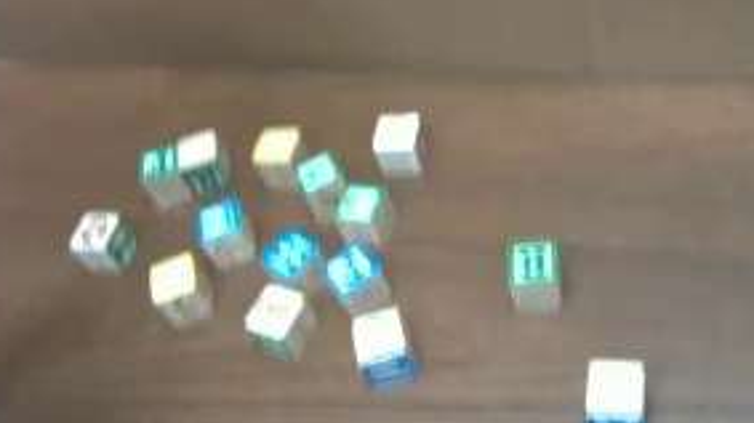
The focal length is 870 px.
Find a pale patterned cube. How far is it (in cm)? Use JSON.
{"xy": [278, 317], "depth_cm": 53.6}
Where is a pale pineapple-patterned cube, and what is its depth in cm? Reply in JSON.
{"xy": [177, 278], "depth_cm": 57.2}
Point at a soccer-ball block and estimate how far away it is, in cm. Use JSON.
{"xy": [225, 230], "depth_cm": 58.8}
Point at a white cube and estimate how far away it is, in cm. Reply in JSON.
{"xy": [616, 376], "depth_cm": 46.3}
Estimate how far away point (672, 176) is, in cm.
57.5
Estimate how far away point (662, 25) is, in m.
0.59
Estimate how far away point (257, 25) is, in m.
0.71
